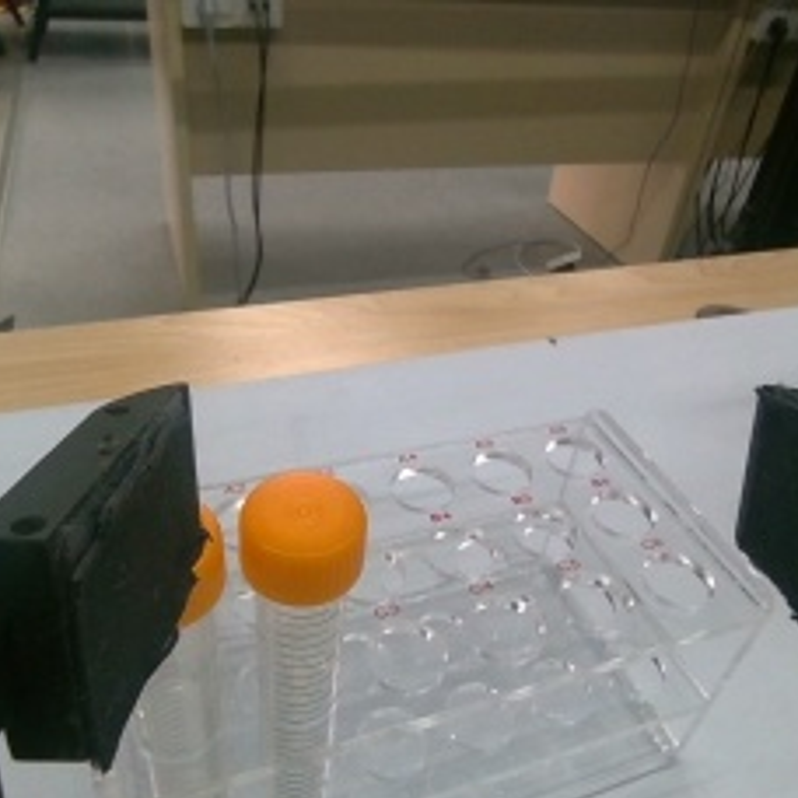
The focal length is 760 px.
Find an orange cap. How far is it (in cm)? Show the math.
Location: (302, 526)
Endpoints: (302, 474), (302, 603)
Size in the image = 603 - 474 = 129 px
Physical size ≈ 2.1 cm
Distance from the camera = focal length * physical size / size in the image = 760 * 2.1 / 129 = 12.4 cm
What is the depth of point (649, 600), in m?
0.182
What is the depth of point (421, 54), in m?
1.415
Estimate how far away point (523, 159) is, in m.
1.603
